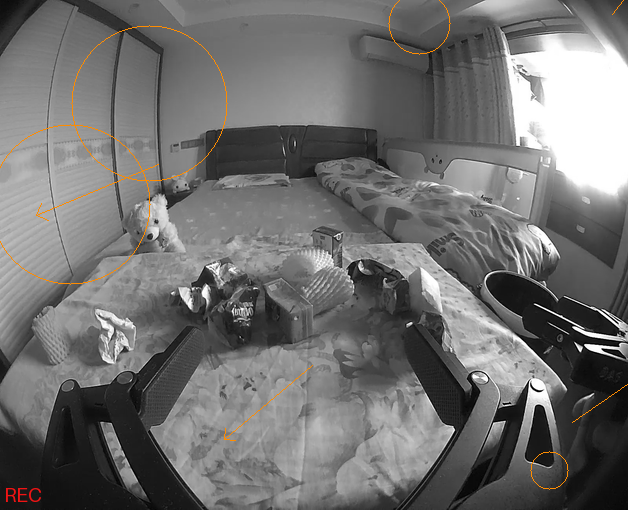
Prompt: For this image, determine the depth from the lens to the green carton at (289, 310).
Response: Approximately 11.0 inches.

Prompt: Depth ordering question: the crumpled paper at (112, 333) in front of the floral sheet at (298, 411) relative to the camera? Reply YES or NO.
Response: NO.

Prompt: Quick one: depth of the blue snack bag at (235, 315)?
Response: Approximately 10.6 inches.

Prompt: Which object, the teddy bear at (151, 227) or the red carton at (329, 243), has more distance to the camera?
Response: The teddy bear.

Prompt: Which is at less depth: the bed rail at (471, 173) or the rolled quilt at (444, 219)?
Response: The rolled quilt.

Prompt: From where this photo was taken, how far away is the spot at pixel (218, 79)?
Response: Approximately 75.6 inches.

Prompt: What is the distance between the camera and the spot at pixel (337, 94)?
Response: Approximately 82.7 inches.

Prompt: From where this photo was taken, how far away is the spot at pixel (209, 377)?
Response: Approximately 9.3 inches.

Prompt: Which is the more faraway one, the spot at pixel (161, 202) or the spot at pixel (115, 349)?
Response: The spot at pixel (161, 202).

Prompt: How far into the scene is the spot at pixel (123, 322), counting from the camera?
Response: Approximately 9.9 inches.

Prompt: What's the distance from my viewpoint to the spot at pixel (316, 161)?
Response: Approximately 91.5 inches.

